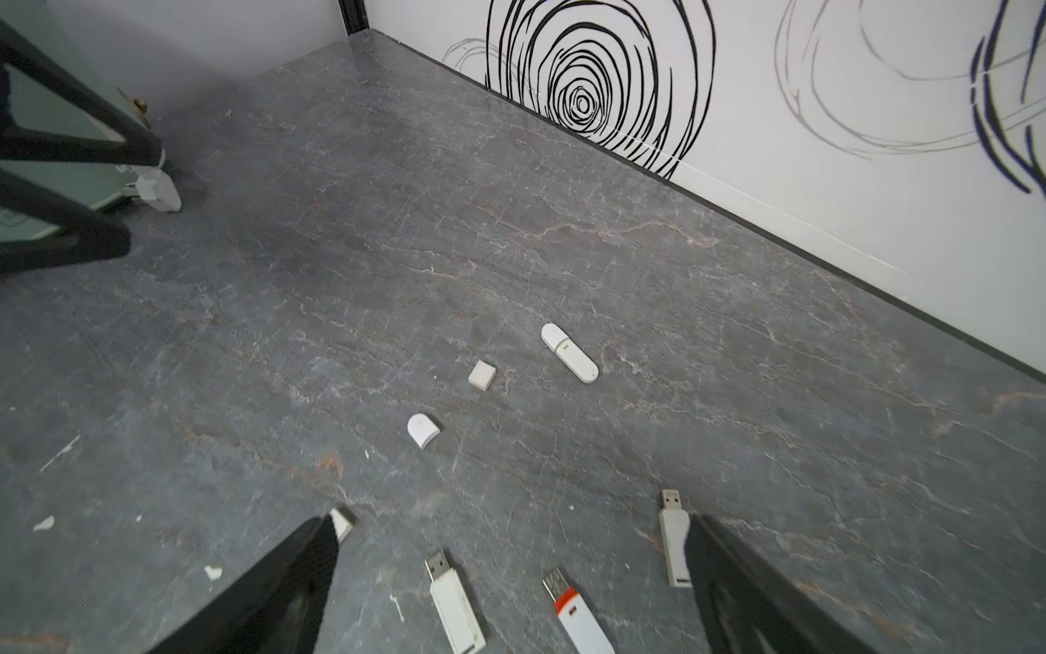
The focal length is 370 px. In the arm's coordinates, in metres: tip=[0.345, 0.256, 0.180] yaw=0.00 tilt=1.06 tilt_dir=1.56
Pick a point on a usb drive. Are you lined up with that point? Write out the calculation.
Usb drive: pixel (572, 603)
Where the gripper would land if lowered straight down: (507, 569)
Error right in the image ≈ 0.039 m
Error up in the image ≈ -0.016 m
Image right, in the arm's axes = (cos(yaw), sin(yaw)) = (cos(0.00), sin(0.00)) = (1.000, 0.000)
Image up, in the arm's axes = (-sin(yaw), cos(yaw)) = (0.000, 1.000)
Move = error right × image right + error up × image up = 0.039 × (1.000, 0.000) + (-0.016) × (0.000, 1.000) = (0.039, -0.016) m
New position = tip + move = (0.345, 0.256) + (0.039, -0.016) = (0.384, 0.240) m
Length of the move = √(0.039² + (-0.016)²) = 0.042 m
Lined up (within 0.02 m)? 0.042 ≥ 0.02, so no
